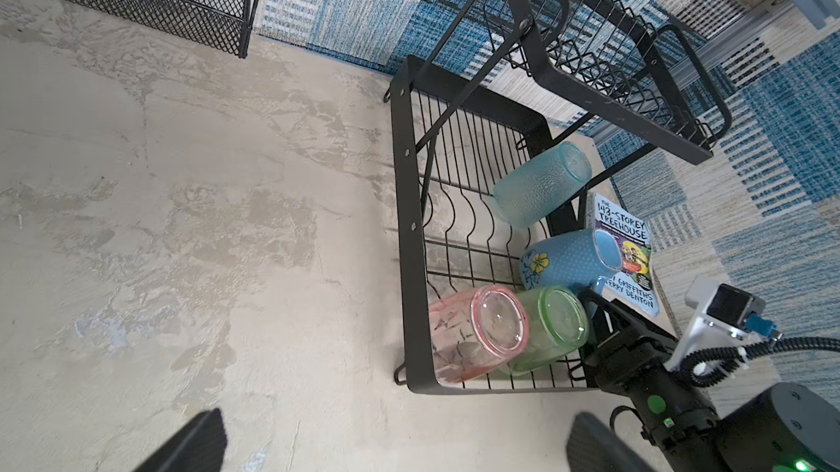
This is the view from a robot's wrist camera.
Operator: Select the object farther from the gripper's fingertips: the green tumbler at pixel (558, 329) or the blue mug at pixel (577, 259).
Robot: blue mug
Operator: With respect to the blue mug at pixel (577, 259), what is the relative position of the teal tumbler at pixel (547, 181) along the camera's left/right, up/down and forward/back axes? In inches, please. Use signs: + is right and down and forward.
Robot: -0.9, -3.7, 1.4
